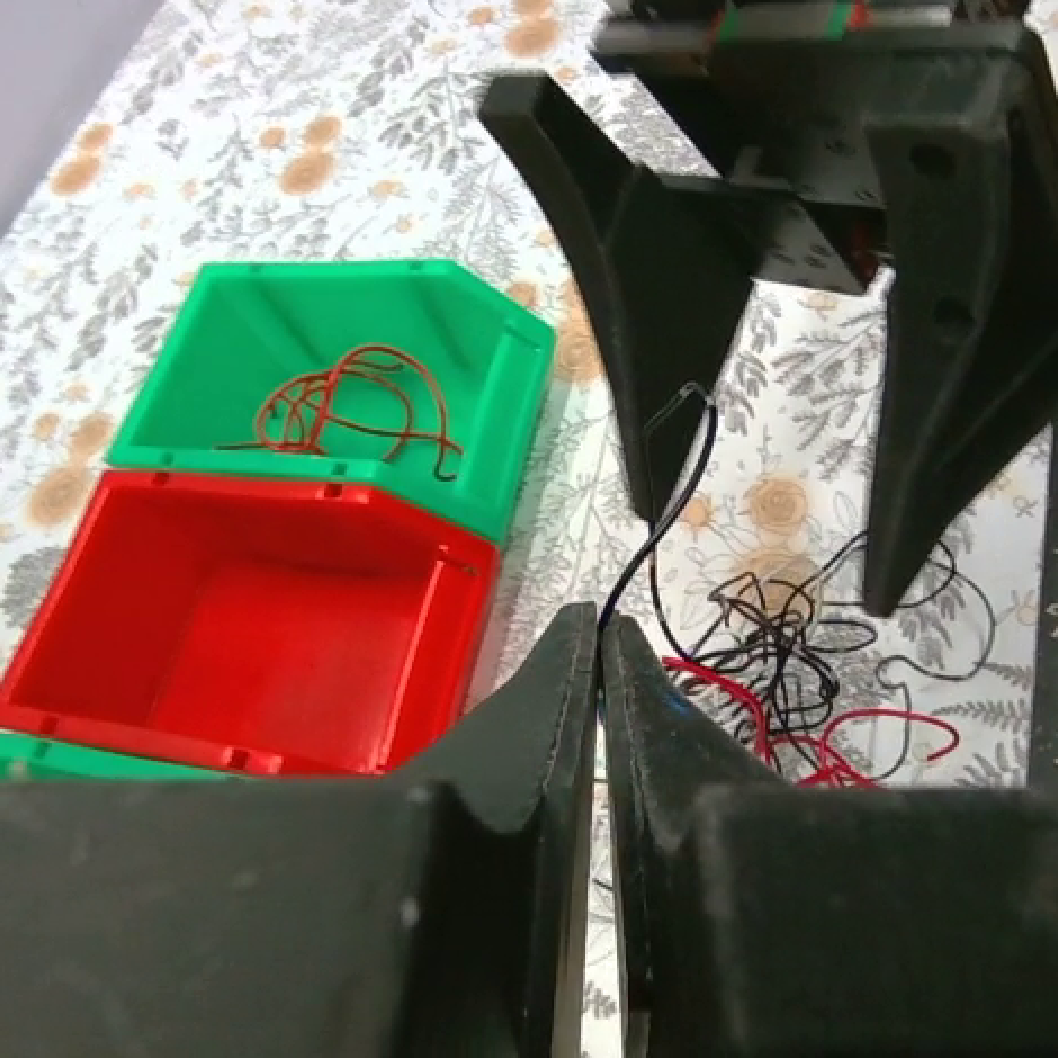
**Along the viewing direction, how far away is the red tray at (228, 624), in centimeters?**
44.0 cm

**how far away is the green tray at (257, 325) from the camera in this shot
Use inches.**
18.5 in

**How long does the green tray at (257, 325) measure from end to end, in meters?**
0.184 m

